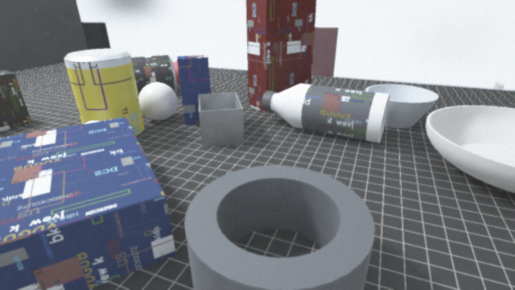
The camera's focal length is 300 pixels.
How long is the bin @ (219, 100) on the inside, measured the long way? Roughly 7.3 cm
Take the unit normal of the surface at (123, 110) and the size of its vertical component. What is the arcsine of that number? Roughly 0 degrees
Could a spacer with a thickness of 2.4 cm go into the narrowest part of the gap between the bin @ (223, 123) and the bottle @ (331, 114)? Yes
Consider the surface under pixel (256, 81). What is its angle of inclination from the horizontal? Roughly 90 degrees
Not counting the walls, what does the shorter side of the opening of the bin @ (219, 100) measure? Roughly 5.0 cm
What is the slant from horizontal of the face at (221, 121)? Roughly 90 degrees
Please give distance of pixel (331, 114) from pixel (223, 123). Roughly 13.6 cm
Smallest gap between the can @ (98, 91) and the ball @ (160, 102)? Roughly 0.8 cm
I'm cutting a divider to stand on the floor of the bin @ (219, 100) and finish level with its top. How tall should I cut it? Roughly 4.6 cm
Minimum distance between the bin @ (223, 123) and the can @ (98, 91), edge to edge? Roughly 7.9 cm
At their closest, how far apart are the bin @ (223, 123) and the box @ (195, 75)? Roughly 0.4 cm
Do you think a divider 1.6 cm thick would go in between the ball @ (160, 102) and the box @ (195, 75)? No
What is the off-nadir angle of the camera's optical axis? Roughly 64 degrees
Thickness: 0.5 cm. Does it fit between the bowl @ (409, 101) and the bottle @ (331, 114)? Yes
